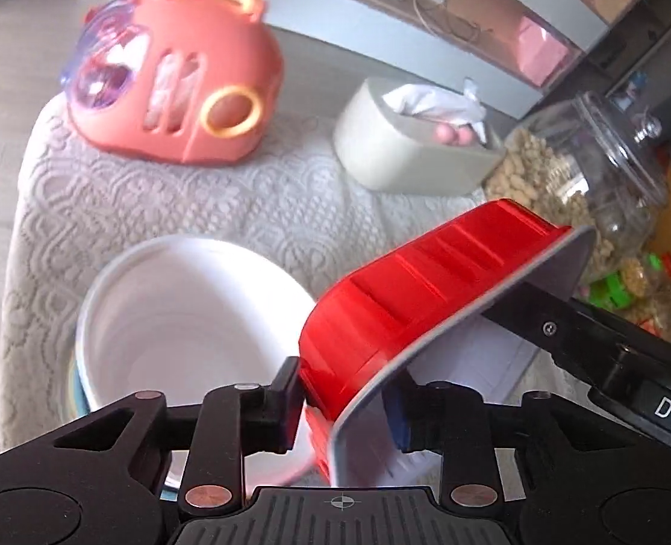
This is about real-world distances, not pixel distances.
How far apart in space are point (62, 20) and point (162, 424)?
143.5cm

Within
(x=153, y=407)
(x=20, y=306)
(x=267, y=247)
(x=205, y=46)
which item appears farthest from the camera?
(x=267, y=247)

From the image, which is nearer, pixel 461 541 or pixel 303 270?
pixel 461 541

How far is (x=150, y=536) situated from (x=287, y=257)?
0.401 meters

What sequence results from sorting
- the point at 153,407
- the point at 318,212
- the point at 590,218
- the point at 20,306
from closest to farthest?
the point at 153,407 → the point at 20,306 → the point at 318,212 → the point at 590,218

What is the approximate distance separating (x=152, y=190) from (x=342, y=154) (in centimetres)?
24.8

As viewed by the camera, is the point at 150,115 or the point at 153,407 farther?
the point at 150,115

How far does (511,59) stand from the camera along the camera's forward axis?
1939 mm

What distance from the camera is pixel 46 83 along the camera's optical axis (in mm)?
881

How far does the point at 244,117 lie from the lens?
0.405 metres

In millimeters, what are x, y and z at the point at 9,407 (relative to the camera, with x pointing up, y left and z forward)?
(-99, 232, 250)

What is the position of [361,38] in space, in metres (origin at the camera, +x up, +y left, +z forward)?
(0.928, -0.100, 1.622)

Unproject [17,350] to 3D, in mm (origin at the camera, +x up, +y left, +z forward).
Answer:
(-60, 237, 272)

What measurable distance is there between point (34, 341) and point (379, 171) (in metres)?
0.417

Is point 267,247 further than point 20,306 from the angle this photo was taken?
Yes

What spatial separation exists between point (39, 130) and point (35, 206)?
102 millimetres

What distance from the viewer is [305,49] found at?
1534 millimetres

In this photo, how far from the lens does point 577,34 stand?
1.721 m

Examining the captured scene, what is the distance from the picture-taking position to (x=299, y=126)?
0.565m

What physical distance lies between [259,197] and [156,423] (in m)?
0.406

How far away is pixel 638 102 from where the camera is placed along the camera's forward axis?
87.43 inches

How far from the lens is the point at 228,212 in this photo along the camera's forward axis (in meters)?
0.438

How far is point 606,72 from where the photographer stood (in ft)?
6.855
